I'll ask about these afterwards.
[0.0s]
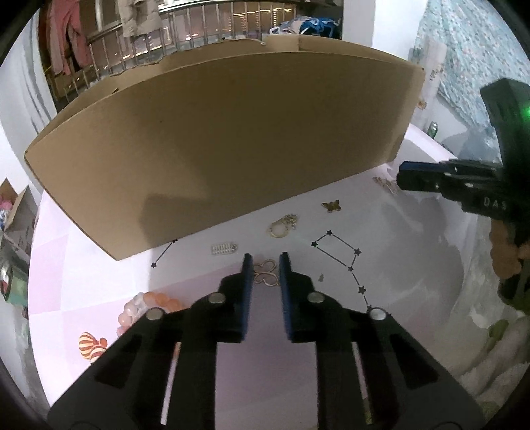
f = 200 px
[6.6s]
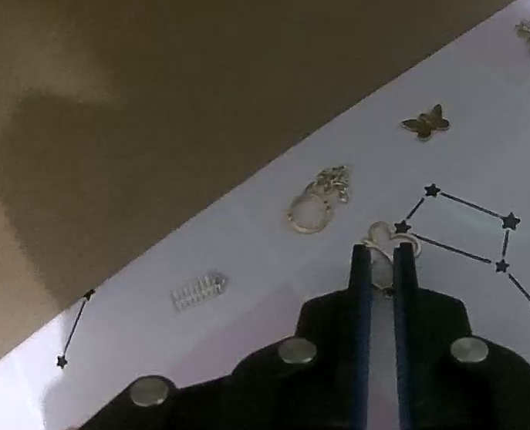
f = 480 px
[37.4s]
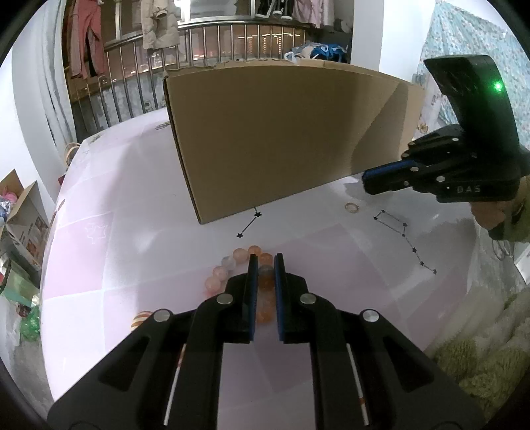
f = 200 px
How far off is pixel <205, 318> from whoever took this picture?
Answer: Roughly 63 millimeters
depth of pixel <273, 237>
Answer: Roughly 149 millimeters
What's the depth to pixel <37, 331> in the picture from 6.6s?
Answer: Roughly 150 millimeters
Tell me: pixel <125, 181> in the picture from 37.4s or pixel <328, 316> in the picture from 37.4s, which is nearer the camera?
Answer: Pixel <328, 316> in the picture from 37.4s
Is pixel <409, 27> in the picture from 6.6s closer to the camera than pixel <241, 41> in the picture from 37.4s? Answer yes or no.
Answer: Yes
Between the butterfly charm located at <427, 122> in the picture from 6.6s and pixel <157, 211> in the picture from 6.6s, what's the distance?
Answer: Roughly 92 millimeters
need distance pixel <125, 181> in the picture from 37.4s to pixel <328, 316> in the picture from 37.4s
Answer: Roughly 253 millimeters
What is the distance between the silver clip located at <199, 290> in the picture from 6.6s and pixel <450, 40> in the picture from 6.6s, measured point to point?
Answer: Roughly 127 millimeters
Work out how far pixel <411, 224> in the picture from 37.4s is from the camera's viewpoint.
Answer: Roughly 158 millimeters
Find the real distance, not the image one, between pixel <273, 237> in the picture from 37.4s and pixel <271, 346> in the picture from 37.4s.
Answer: Roughly 77 millimeters
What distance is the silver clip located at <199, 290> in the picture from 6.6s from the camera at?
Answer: Roughly 143 millimeters
